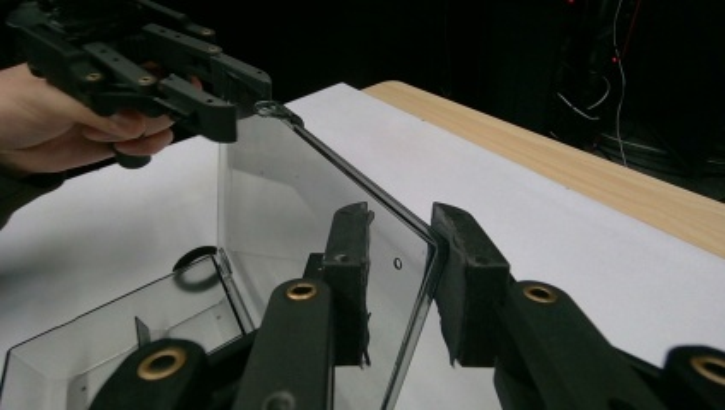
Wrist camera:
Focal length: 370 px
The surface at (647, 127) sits 153 centimeters from the camera.
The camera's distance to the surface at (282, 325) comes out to 6 centimeters.
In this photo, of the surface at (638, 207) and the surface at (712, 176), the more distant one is the surface at (712, 176).
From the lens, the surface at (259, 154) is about 20 centimeters away.
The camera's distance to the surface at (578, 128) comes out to 151 centimeters.
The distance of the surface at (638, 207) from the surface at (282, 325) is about 38 centimeters.
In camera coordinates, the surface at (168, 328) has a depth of 27 centimeters.
